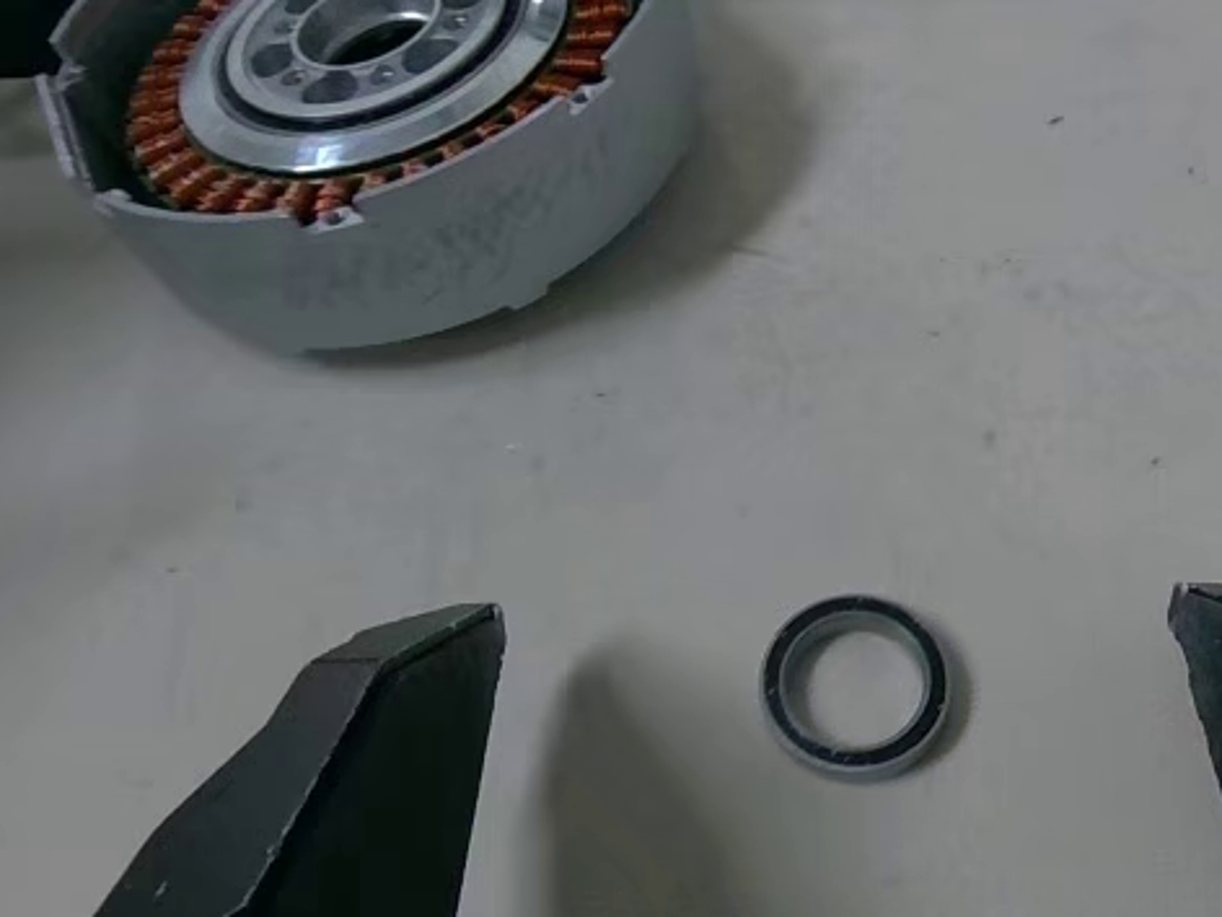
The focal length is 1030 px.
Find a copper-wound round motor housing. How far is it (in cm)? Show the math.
Position in the image: (361, 117)
Opposite edges: (53, 124), (692, 124)
Apparent span = 692 - 53 = 639 px
Real span ≈ 9.3 cm
Distance = focal length · real span / apparent span = 1030 · 9.3 / 639 = 15.0 cm
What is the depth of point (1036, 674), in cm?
11.1
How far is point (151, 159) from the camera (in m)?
0.147
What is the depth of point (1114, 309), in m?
0.138
